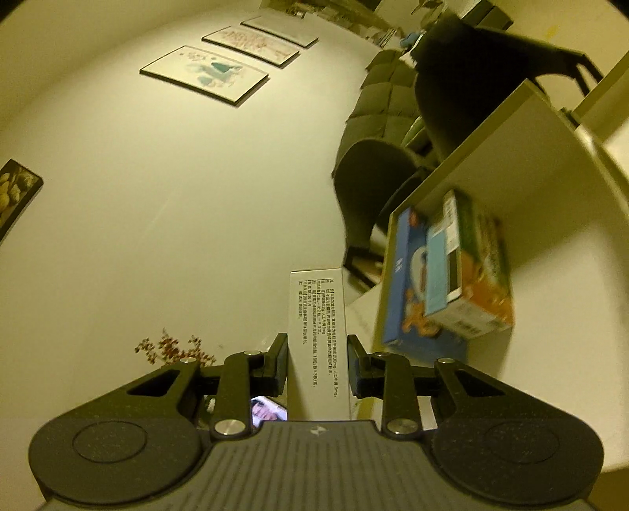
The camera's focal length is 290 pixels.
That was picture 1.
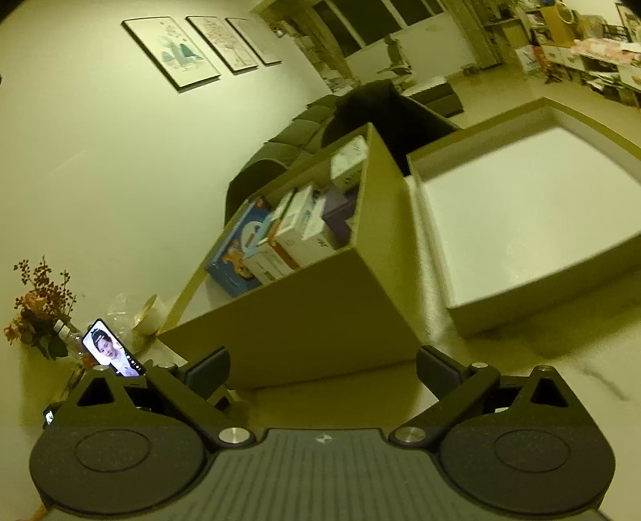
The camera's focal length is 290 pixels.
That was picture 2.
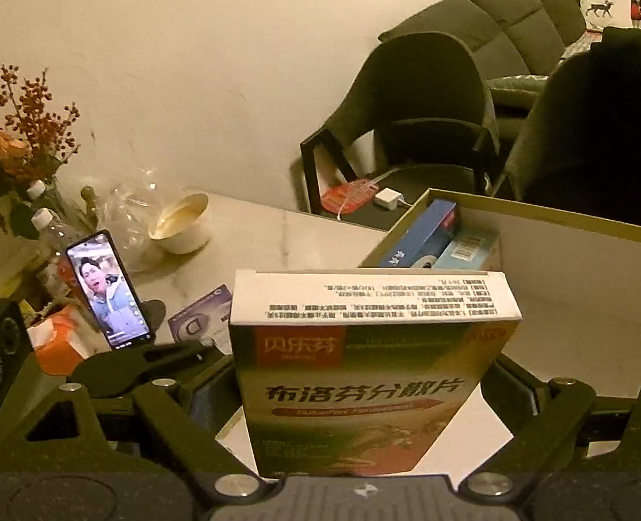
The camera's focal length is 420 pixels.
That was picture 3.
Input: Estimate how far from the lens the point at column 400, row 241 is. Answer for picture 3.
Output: It's 37.6 cm away.
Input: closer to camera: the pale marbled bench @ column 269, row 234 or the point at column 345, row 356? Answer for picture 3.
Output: The closer one is the point at column 345, row 356.
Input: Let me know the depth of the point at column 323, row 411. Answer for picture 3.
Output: The camera is 10.6 cm from the point at column 323, row 411.
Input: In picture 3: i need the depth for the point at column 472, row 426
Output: Depth: 33.1 cm.
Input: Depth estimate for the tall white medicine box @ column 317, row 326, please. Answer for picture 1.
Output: It's about 12.0 cm away.
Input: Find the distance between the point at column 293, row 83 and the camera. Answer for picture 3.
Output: Close to 108.8 cm.
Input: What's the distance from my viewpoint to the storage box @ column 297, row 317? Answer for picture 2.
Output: Somewhere near 20.5 cm.
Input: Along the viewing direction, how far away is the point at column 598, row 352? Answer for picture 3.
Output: The camera is 33.0 cm from the point at column 598, row 352.
